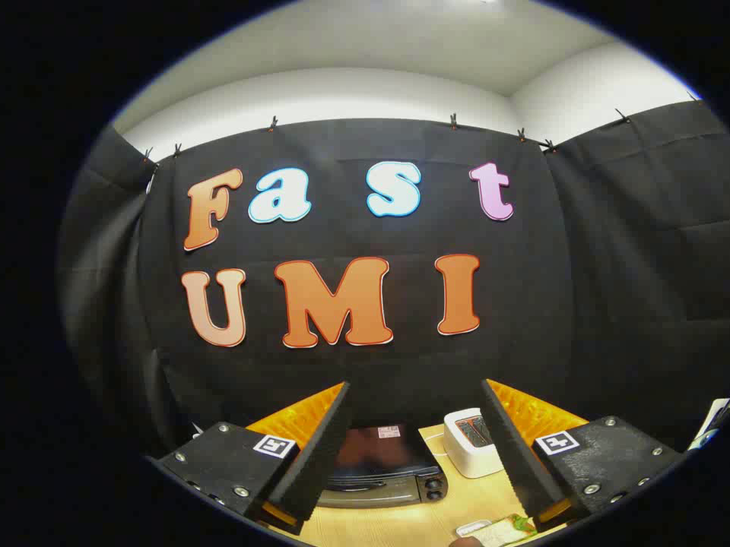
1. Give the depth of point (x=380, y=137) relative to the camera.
31.4 inches
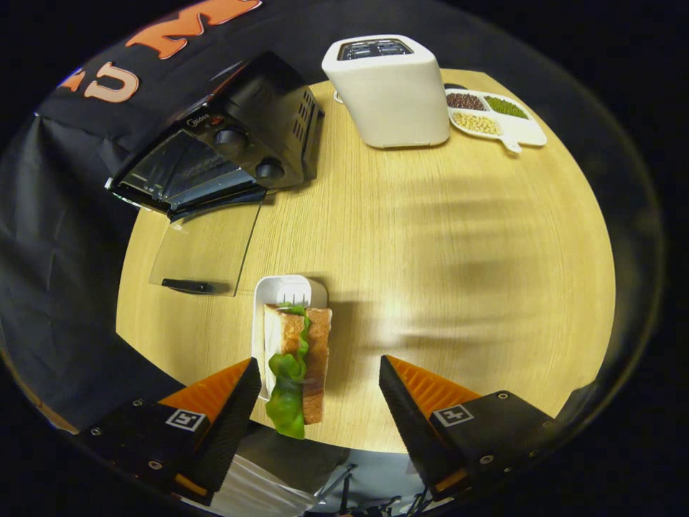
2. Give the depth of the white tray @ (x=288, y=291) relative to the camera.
10.3 inches
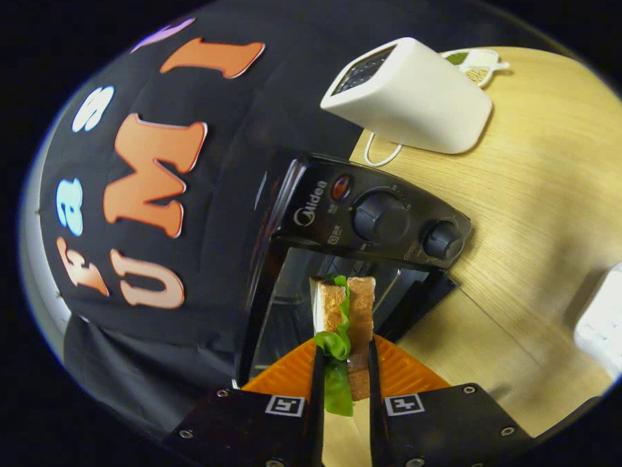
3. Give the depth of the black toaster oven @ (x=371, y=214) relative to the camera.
4.7 inches
